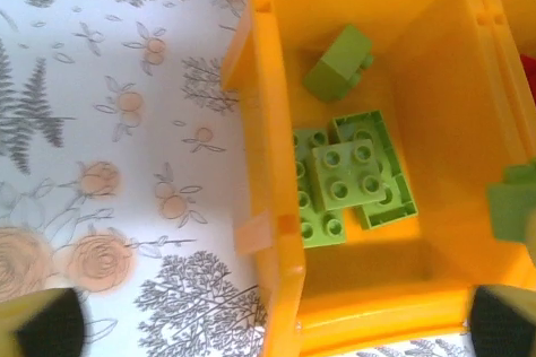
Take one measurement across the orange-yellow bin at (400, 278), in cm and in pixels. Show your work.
True span ≈ 13.1 cm
Edge pixels: (246, 155), (517, 123)
Span in pixels = √((517 - 246)² + (155 - 123)²) = 273 px
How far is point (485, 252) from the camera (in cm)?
20.9
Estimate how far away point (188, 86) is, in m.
0.25
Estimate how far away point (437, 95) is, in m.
0.24
